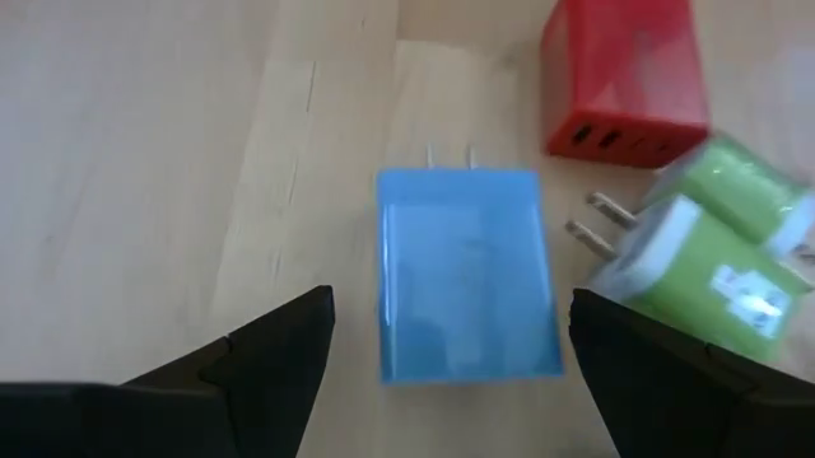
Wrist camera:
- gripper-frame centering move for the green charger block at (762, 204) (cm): right: 8.8, up: 2.4
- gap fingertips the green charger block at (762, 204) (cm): 9.3
